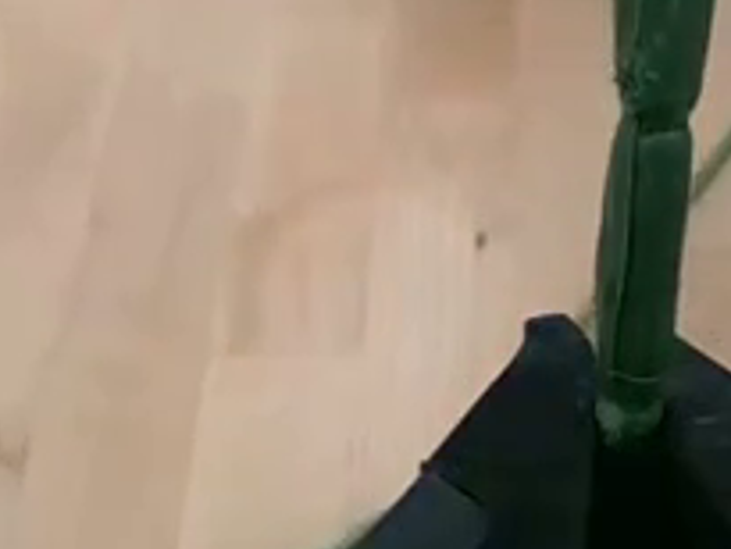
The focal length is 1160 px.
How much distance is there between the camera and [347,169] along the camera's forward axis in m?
0.390

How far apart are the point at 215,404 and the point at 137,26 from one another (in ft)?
0.535

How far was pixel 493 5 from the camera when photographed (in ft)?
1.395

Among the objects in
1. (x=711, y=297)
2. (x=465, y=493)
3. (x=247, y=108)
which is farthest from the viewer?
(x=247, y=108)

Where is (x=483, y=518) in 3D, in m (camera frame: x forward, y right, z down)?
(0.070, 0.007, 0.014)

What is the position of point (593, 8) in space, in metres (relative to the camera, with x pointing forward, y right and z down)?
(0.419, 0.086, -0.099)

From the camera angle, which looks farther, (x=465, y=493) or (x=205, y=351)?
(x=205, y=351)

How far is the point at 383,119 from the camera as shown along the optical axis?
400 millimetres

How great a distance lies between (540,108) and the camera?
39.6 centimetres

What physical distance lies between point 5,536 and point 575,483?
0.947ft

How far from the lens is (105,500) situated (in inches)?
13.25

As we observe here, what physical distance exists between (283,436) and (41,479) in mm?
68

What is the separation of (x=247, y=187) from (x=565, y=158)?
106 mm

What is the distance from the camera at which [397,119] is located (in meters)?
0.400

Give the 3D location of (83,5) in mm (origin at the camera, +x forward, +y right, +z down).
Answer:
(446, -105, -103)

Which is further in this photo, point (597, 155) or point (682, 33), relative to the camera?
point (597, 155)

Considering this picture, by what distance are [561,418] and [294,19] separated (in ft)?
1.197

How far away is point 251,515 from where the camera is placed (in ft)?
1.078

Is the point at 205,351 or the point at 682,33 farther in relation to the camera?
the point at 205,351

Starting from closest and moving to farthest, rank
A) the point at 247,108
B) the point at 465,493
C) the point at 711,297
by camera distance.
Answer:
the point at 465,493, the point at 711,297, the point at 247,108

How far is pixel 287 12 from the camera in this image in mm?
433

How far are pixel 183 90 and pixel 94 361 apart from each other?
0.108 meters

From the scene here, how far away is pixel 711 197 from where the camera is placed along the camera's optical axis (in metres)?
0.368
